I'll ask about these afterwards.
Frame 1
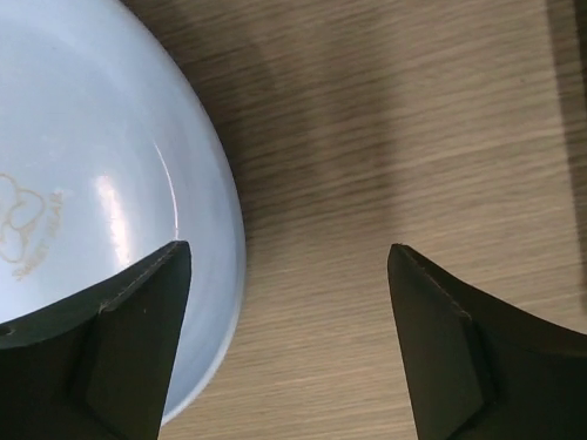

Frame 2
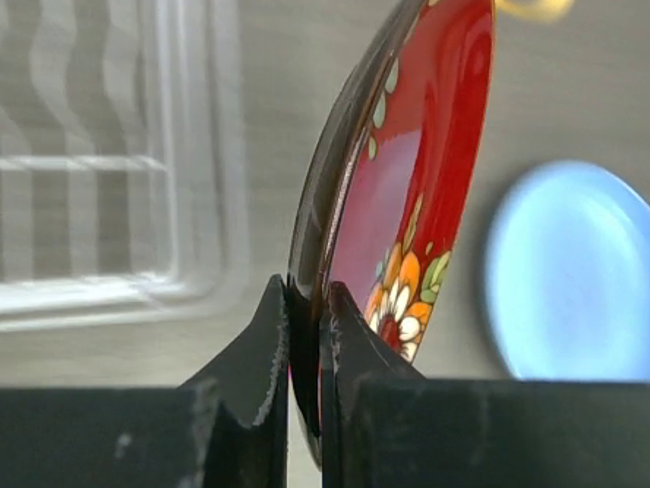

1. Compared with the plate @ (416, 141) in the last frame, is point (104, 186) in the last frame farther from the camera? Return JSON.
{"value": true}
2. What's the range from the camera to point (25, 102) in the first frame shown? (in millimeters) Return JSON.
{"value_mm": 156}
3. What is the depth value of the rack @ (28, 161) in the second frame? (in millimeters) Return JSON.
{"value_mm": 304}
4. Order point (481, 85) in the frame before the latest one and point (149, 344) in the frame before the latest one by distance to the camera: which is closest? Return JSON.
{"value": "point (149, 344) in the frame before the latest one"}
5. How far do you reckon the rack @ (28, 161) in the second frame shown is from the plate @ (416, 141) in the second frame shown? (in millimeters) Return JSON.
{"value_mm": 227}
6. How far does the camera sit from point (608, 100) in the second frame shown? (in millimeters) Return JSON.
{"value_mm": 499}
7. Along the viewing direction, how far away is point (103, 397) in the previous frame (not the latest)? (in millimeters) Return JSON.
{"value_mm": 85}
